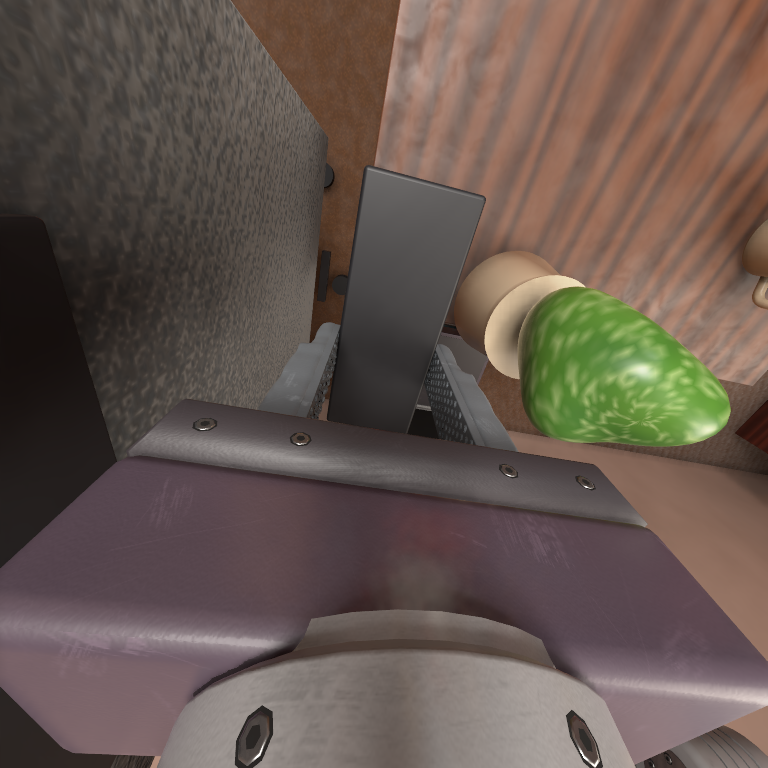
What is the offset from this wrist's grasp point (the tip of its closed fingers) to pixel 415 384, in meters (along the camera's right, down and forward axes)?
(0.019, 0.020, -0.004)

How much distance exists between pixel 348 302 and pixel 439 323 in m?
0.049

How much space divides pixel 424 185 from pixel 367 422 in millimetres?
132

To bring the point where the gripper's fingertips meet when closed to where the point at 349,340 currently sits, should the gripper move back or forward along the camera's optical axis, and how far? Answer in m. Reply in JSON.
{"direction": "back", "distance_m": 0.018}

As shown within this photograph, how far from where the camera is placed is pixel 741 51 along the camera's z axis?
31.7cm

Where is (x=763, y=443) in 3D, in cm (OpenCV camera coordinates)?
(184.0, 28.8, 145.7)

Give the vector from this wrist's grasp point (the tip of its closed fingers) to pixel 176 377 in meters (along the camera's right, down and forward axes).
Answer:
(-0.128, 0.016, 0.001)

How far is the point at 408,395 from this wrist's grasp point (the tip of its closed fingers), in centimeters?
3.1

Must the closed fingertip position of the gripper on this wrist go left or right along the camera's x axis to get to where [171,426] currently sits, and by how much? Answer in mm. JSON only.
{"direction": "left", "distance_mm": 44}

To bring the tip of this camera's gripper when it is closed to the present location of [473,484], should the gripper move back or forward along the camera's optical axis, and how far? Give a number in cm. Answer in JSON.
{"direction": "back", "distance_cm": 11.8}

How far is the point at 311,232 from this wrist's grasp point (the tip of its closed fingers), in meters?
0.391

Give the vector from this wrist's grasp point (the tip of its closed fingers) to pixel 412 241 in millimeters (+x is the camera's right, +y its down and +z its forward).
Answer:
(14, -47, -45)

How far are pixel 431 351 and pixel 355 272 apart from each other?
59 millimetres

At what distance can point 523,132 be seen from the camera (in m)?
0.349

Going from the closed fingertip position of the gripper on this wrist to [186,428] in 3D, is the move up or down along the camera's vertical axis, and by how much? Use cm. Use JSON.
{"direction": "down", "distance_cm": 2.9}

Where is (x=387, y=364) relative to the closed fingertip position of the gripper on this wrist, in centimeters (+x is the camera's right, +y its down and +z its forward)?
(0.2, 0.8, -1.1)

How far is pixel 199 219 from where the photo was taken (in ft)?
0.591

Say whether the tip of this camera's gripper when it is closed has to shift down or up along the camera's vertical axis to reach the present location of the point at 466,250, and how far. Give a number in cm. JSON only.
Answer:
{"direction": "up", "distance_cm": 4.3}

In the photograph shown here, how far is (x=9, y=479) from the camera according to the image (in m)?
0.096

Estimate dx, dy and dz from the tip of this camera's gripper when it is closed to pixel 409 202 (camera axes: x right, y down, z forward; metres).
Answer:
(0.011, -0.060, -0.053)
